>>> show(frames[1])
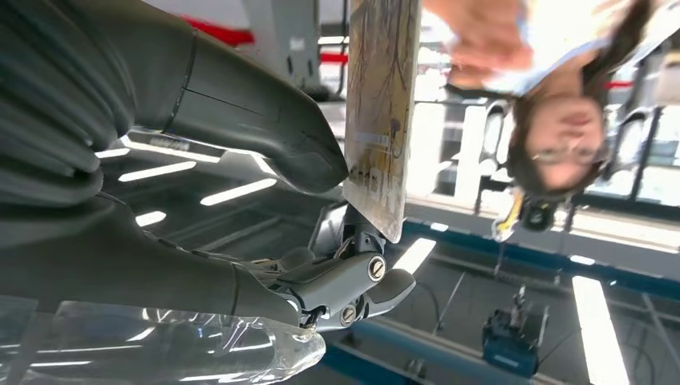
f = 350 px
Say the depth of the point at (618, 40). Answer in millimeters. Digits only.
687
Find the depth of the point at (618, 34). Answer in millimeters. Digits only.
681
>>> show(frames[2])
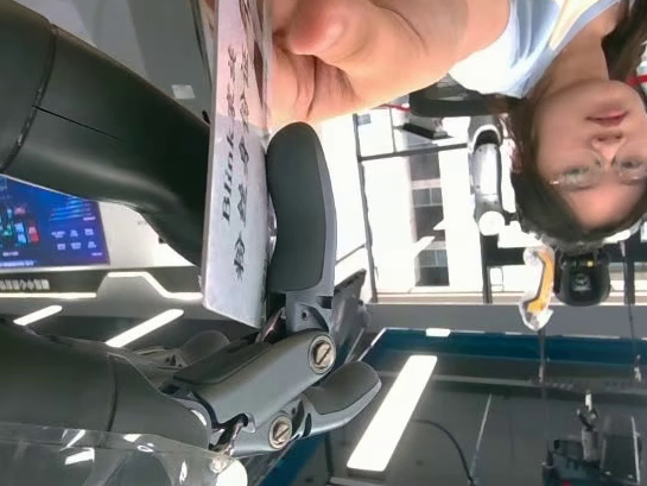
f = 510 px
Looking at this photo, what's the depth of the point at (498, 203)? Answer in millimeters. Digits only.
1775
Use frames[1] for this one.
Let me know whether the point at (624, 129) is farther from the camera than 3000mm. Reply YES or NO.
NO
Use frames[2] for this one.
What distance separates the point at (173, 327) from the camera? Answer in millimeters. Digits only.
6006
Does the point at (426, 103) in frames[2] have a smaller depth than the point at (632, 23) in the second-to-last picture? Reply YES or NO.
NO
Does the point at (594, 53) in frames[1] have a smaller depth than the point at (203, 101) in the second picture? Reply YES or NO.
YES
